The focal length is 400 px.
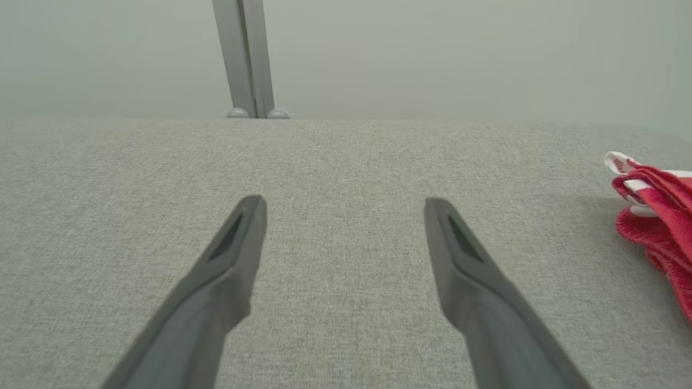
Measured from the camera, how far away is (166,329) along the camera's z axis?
0.226 ft

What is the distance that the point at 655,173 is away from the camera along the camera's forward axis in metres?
0.229

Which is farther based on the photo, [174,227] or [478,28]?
[478,28]

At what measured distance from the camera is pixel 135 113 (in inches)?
27.83

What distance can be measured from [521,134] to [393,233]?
19.7 cm

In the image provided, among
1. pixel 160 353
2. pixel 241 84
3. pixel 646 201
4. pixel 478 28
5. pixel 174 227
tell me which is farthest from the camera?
pixel 241 84

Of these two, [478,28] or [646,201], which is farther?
[478,28]

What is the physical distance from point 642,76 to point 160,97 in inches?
32.51

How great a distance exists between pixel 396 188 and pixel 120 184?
0.688ft

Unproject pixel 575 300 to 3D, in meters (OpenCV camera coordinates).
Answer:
(0.125, 0.058, 0.225)

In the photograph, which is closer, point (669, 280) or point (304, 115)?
point (669, 280)

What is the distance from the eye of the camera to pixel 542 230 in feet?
0.880

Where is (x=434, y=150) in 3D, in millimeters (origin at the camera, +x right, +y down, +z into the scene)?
(77, -38, 350)

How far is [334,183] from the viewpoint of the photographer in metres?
0.301

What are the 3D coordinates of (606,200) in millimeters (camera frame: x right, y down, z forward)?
(189, 5, 296)

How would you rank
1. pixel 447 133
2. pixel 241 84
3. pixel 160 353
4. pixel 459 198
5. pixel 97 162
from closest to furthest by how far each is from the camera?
pixel 160 353
pixel 459 198
pixel 97 162
pixel 447 133
pixel 241 84

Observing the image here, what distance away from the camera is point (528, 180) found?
0.313 meters

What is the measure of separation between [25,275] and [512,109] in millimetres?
701

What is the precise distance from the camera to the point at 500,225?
0.885 feet

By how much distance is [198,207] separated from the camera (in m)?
0.275

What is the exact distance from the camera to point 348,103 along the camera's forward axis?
698 millimetres

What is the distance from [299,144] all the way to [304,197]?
0.084m

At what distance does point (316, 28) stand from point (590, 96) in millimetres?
477
